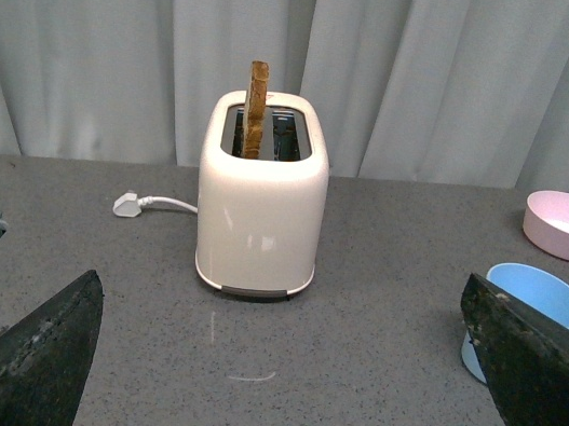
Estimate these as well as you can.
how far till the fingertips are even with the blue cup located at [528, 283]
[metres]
0.244 metres
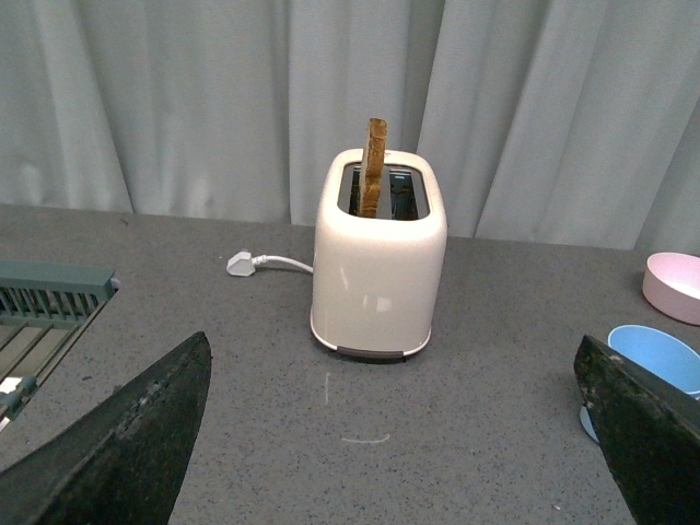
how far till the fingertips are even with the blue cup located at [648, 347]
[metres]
0.237 metres
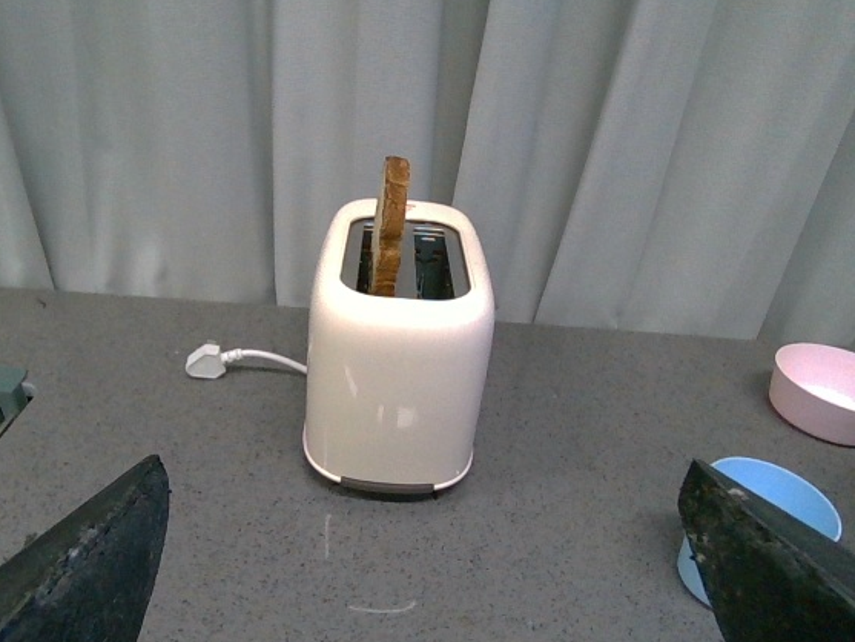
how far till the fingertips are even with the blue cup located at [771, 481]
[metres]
0.234 metres
